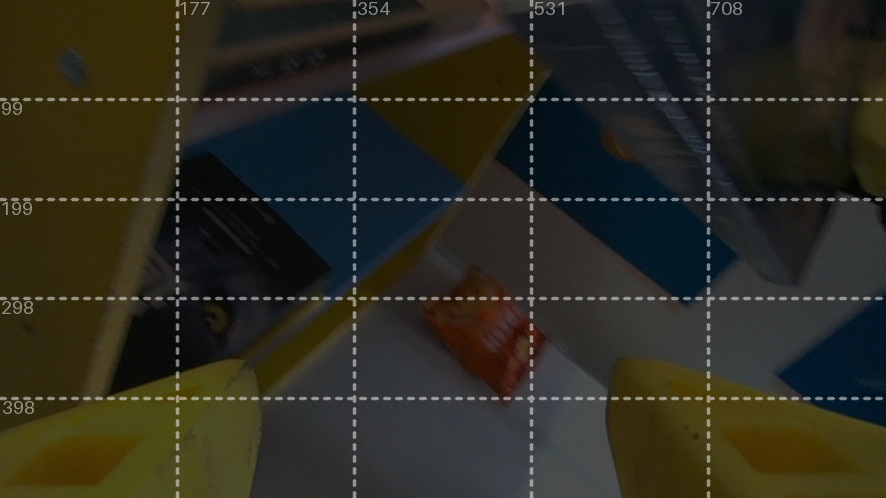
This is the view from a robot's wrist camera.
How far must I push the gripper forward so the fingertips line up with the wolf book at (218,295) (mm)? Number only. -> 257
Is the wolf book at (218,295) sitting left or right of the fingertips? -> left
